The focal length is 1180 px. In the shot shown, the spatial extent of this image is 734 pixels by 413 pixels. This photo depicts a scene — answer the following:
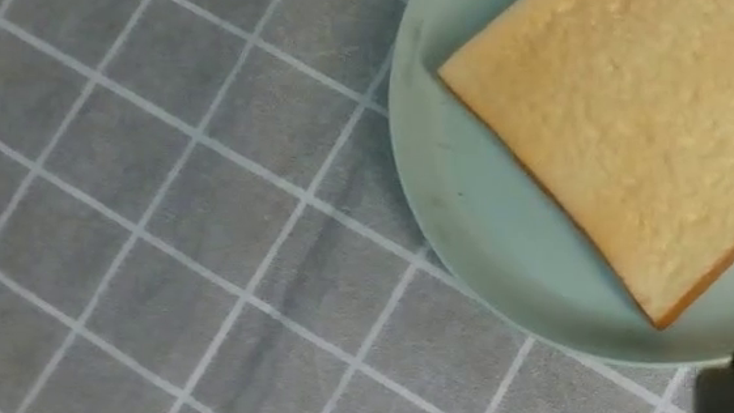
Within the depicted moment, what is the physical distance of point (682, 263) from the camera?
362 mm

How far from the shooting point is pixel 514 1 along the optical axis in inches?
15.69

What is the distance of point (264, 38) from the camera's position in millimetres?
446

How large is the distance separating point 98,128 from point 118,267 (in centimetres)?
5.4

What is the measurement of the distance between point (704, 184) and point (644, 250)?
28mm

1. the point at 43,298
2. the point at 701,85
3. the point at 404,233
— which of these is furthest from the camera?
the point at 43,298

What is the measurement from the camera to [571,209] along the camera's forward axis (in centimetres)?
37.7

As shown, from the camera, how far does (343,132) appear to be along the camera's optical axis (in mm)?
431

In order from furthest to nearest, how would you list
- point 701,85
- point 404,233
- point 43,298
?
1. point 43,298
2. point 404,233
3. point 701,85

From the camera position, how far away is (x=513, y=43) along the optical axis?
0.395 meters

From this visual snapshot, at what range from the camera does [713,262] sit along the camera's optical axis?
1.173 feet

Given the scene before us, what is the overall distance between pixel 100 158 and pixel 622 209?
198mm

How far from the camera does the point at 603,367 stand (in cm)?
38.2

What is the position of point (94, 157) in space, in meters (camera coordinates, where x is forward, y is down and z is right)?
(0.460, -0.018, -0.098)

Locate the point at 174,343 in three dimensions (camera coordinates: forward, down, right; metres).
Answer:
(0.434, 0.047, -0.065)

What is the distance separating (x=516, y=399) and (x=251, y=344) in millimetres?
95

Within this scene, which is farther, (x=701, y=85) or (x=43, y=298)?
(x=43, y=298)

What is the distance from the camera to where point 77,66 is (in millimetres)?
472

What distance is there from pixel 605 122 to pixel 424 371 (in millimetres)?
103

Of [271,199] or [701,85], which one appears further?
[271,199]

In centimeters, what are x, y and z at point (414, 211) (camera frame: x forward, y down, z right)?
(39.5, 0.2, 1.5)

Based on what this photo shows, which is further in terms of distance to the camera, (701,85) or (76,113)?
(76,113)

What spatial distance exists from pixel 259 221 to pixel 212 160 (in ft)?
0.099
